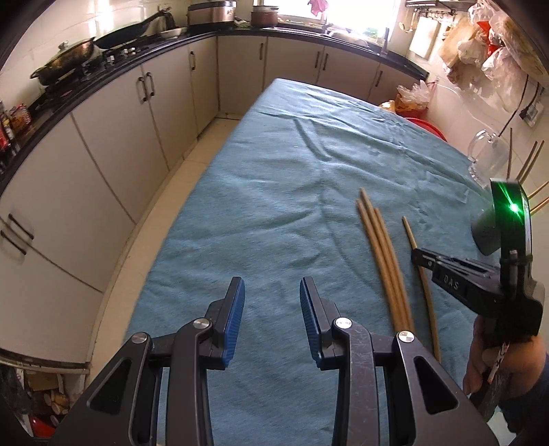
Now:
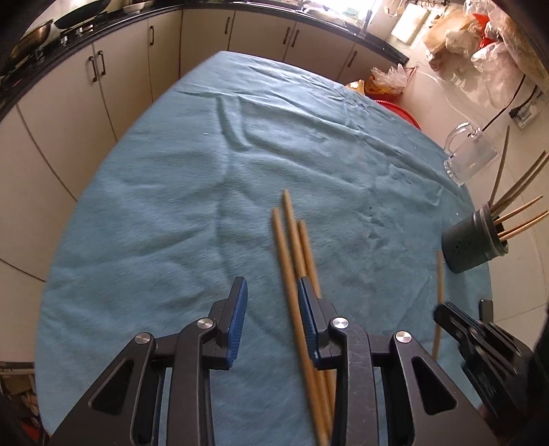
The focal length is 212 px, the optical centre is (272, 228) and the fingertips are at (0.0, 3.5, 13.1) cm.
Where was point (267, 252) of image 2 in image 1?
[358, 228]
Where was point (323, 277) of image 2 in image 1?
[395, 246]
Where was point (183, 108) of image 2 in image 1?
[269, 126]
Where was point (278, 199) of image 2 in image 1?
[358, 194]
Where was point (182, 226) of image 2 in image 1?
[297, 209]
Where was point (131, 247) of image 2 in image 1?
[259, 222]
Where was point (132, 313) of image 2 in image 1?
[263, 272]
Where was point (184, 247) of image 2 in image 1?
[301, 223]
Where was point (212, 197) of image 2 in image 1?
[313, 191]
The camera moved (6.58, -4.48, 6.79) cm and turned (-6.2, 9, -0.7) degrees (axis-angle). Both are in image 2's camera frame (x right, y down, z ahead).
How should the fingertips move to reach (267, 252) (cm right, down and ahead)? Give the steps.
Match in image 1: (358, 228)
Lens distortion: too large to triangulate
Depth by eye ~ 17.4 cm
Right of the camera = (x - centre x) * depth / focal length = (267 - 272) * 17.4 / 212 = -0.4 cm
Down from the camera = (y - centre y) * depth / focal length = (252 - 228) * 17.4 / 212 = 2.0 cm
Offset = (right, down, depth) - fingertips = (-0.4, 2.0, 17.4) - (0.0, 3.5, 13.1) = (-0.4, -1.5, 4.3) cm
Between the fingers? no
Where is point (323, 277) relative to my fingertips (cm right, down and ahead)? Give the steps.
Match in image 1: (395, 246)
Lens distortion: noticeable, but triangulation still works here
Without the rotation = (395, 246) rotated by (6.2, -9, 0.7) degrees = (353, 224)
Shift in y = 224 - 277 = -53 px
Pixels from centre = 224 - 228 = -4 px
Depth = (focal length * move down - pixels from centre * move ahead) / shift = (212 * (-4.48) - (-4) * 6.79) / (-53) = (-949.76 - (-27.16)) / (-53) = -922.6 / (-53) = 17.4 cm
Right of the camera ~ 4.4 cm
Down from the camera ~ 4.1 cm
Offset = (right, down, depth) - fingertips = (4.4, 4.1, 17.4) - (0.0, 3.5, 13.1) = (4.4, 0.6, 4.3) cm
Between the fingers? no
